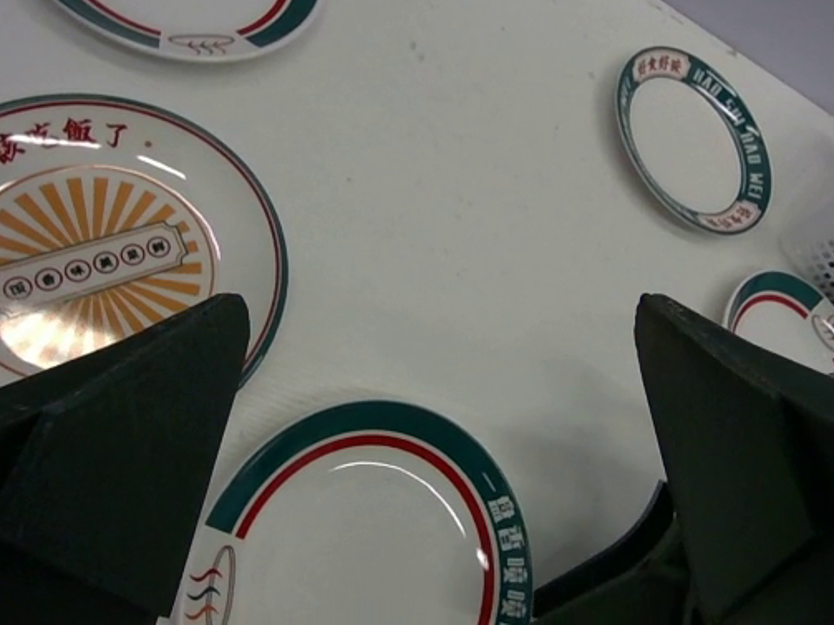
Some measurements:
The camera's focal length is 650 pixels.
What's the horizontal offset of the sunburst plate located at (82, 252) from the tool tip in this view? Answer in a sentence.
It's 20.2 cm to the left.

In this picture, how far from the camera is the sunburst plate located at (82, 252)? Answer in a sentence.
I'd estimate 34.8 cm.

